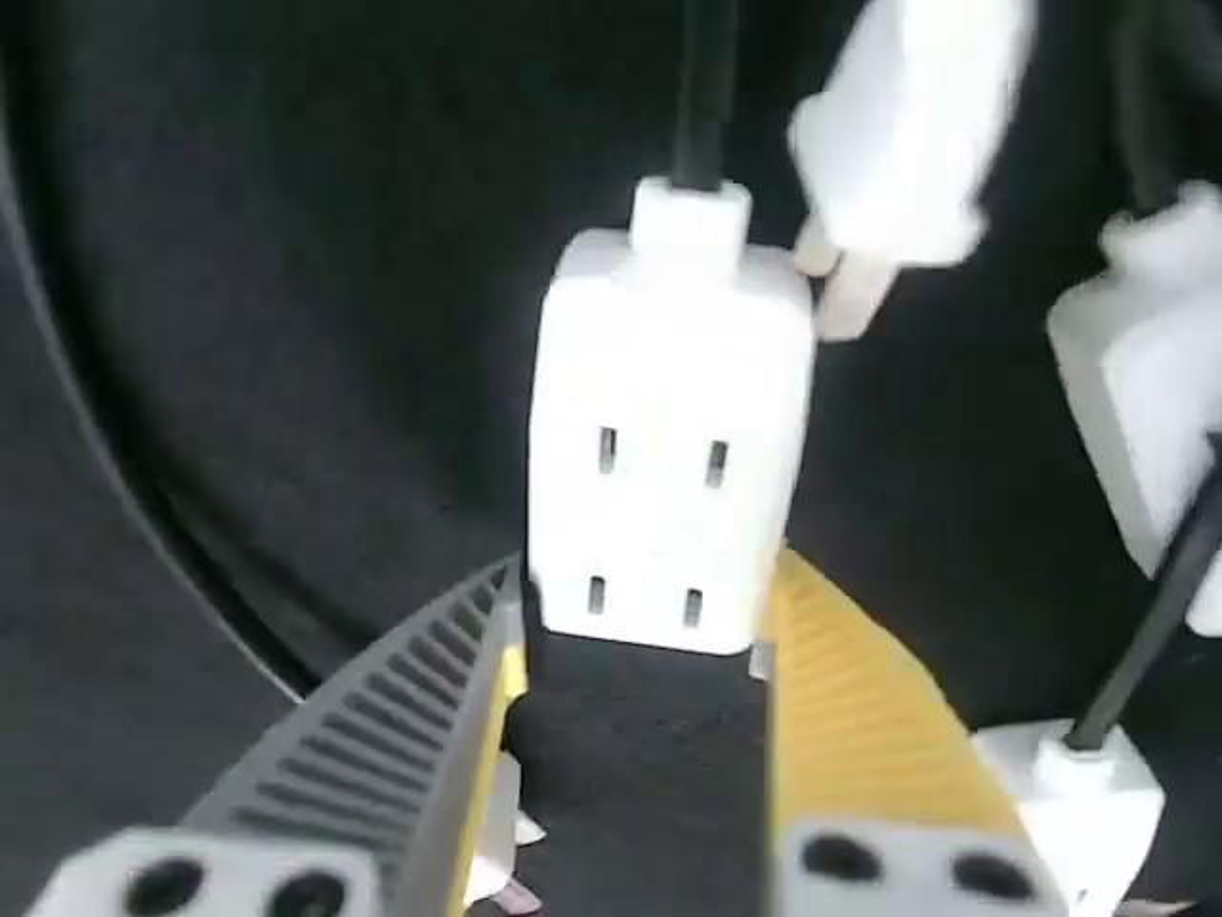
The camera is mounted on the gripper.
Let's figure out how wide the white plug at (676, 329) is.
2.9 cm
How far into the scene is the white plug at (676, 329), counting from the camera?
8.6 cm
